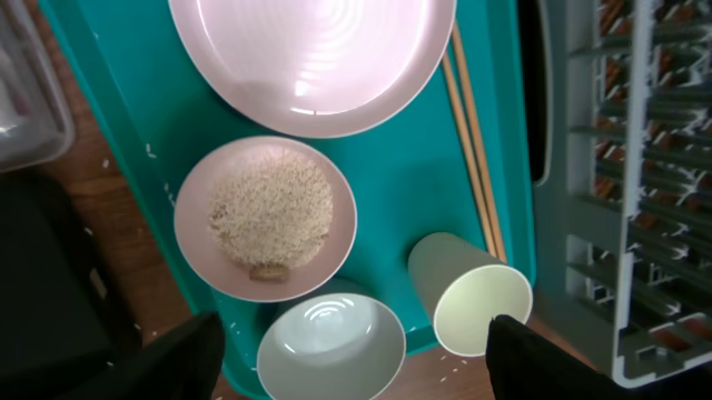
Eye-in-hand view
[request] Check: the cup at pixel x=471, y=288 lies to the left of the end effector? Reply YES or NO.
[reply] NO
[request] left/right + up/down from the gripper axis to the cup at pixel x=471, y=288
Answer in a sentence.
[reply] The sideways and vertical offset from the gripper's axis to the cup at pixel x=471, y=288 is 3.5in to the right and 4.4in down.
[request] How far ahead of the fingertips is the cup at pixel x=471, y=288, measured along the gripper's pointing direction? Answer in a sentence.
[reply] The axial distance from the jaws to the cup at pixel x=471, y=288 is 5.9in.
